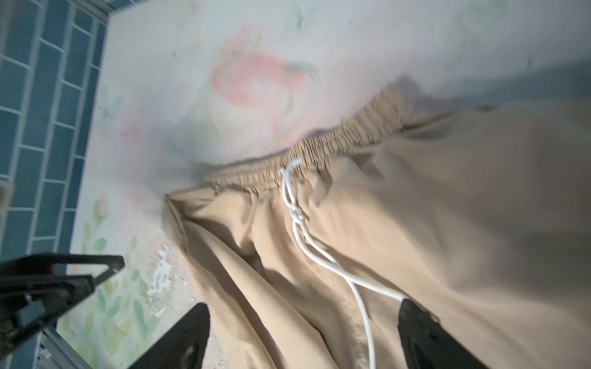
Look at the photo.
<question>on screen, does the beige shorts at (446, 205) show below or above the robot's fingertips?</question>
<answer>Above</answer>
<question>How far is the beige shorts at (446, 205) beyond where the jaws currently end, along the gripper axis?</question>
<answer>7.4 centimeters</answer>
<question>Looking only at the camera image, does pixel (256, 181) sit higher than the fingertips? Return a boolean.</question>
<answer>True</answer>
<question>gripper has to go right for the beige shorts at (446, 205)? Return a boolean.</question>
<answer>True</answer>
